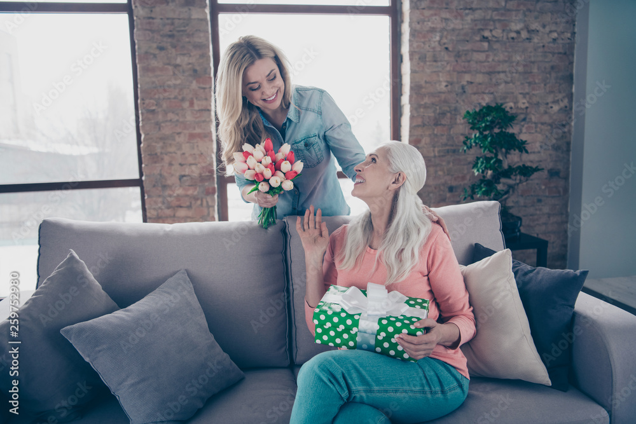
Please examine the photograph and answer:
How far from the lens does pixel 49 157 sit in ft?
9.90

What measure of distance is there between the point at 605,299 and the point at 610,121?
143cm

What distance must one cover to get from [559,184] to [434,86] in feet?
4.56

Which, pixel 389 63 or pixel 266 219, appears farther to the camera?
pixel 389 63

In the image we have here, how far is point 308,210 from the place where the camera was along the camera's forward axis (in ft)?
4.72

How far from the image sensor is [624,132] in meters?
3.26

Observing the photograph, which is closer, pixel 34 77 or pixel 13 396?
pixel 13 396

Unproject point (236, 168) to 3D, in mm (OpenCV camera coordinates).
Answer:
(-298, -160, 1445)

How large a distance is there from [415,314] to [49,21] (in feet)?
11.0

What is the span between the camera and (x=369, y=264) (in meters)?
1.38

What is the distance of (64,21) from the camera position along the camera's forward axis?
296 cm

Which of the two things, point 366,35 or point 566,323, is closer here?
point 566,323

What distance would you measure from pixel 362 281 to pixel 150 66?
244 cm

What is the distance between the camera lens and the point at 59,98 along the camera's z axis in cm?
299

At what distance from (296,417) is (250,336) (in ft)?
1.59

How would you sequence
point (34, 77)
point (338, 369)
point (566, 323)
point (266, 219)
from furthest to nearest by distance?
point (34, 77) > point (266, 219) > point (566, 323) > point (338, 369)

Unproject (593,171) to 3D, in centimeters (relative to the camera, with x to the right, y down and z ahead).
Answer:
(226, -33, 325)

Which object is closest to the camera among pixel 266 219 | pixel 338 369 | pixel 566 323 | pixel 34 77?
pixel 338 369

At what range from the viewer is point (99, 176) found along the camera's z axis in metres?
3.10

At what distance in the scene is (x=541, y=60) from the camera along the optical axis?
3230 millimetres

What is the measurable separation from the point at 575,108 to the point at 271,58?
2.84 m

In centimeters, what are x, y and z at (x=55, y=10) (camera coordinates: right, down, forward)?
(-194, -149, 292)

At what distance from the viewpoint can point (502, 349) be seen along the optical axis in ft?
4.36
